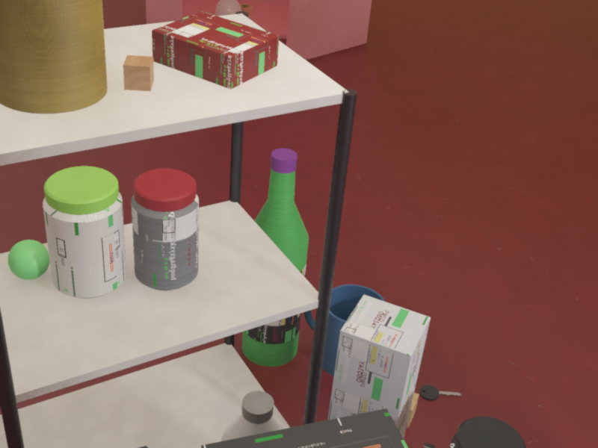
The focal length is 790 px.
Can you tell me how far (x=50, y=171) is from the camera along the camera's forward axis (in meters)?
1.424

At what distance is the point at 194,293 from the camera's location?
2.618 feet

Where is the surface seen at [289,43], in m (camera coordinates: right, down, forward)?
(-0.022, -0.428, 1.882)

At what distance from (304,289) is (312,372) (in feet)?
0.333

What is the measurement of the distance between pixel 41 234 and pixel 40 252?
50.7cm

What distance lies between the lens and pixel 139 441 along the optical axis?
3.033 ft

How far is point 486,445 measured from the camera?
0.795 meters

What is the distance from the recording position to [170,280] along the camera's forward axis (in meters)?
0.785

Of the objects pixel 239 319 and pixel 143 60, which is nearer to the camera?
pixel 143 60

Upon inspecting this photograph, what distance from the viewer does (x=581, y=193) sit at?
150.5 centimetres

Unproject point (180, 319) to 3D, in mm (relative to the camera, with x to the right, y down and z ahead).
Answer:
(-114, 92, 765)

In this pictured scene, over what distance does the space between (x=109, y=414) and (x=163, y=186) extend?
0.348 m

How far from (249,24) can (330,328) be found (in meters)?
0.409

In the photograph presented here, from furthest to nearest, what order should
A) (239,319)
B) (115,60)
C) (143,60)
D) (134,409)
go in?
(134,409), (239,319), (115,60), (143,60)

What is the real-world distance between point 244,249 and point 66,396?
0.310 meters

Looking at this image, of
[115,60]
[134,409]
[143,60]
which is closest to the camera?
[143,60]

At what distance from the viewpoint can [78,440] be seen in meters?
0.919

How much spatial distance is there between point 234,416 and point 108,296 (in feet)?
0.883

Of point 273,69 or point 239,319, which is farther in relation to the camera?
point 239,319

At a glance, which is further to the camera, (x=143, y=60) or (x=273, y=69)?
(x=273, y=69)

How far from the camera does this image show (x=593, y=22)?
2.366 meters

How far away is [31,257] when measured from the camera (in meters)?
0.773

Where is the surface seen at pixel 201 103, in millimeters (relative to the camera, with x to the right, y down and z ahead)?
(-79, -97, 640)
